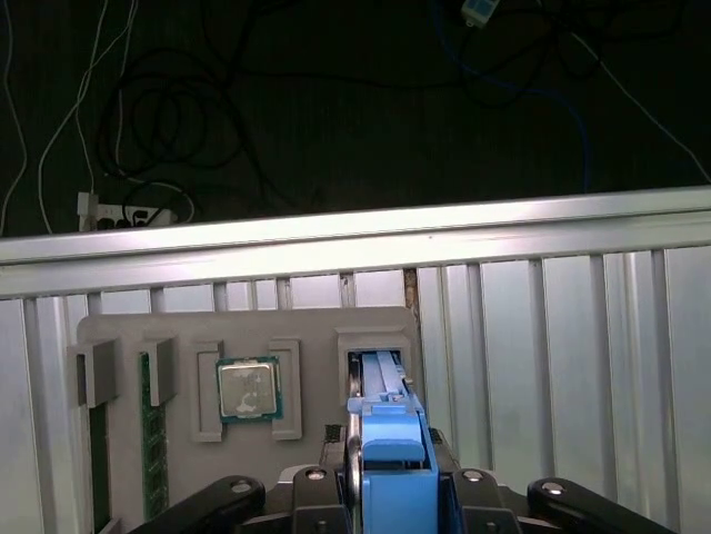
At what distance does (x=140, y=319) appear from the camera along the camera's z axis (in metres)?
0.269

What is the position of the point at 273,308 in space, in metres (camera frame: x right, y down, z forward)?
(-0.051, 0.023, 0.276)

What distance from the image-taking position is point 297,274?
278 mm

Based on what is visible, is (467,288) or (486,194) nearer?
(467,288)

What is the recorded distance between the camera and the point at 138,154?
3.636 feet

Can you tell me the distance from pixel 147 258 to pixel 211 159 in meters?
0.907

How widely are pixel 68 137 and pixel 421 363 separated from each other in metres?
1.204

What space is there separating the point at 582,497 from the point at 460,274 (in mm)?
186

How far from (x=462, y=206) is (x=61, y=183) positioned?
1.181m

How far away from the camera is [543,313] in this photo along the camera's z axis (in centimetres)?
28.1

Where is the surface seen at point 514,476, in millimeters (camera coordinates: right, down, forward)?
(103, 132, 282)

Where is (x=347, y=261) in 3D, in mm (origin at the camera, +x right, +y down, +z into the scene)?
(-5, -7, 278)

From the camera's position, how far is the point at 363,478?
0.111m

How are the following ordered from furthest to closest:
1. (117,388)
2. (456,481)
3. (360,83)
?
(360,83) > (117,388) > (456,481)

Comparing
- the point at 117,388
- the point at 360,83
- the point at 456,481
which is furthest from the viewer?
the point at 360,83

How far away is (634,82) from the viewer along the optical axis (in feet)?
3.676

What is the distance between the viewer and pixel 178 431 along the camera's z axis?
0.269 meters

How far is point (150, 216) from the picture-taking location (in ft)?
3.560

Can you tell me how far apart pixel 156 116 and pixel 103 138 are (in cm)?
14.6

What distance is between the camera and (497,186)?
1.120m

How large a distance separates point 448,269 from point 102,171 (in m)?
1.116

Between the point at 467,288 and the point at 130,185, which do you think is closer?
the point at 467,288

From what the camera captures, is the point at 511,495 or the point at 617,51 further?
the point at 617,51
